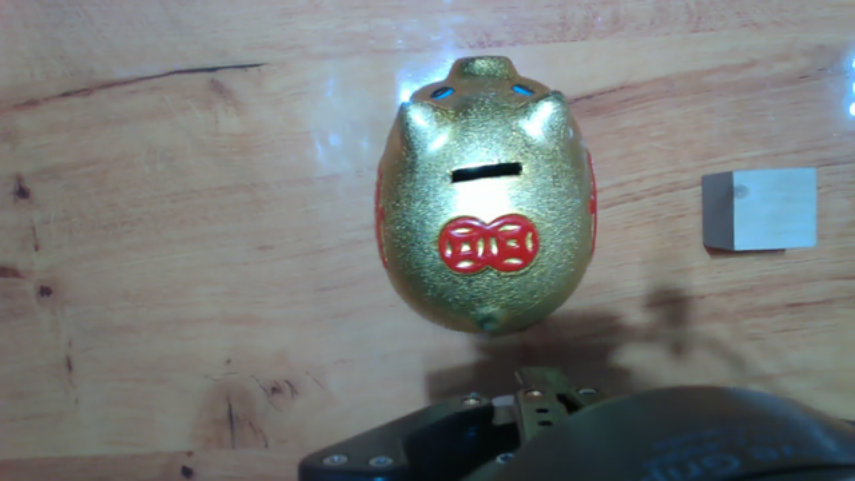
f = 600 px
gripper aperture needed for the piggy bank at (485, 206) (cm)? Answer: About 12.0 centimeters across.
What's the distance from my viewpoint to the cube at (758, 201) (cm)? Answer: Depth: 37.1 centimeters.
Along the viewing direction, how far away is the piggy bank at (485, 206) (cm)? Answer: About 30.2 centimeters from the camera.
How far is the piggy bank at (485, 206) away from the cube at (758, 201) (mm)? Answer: About 185 millimeters, straight-line.
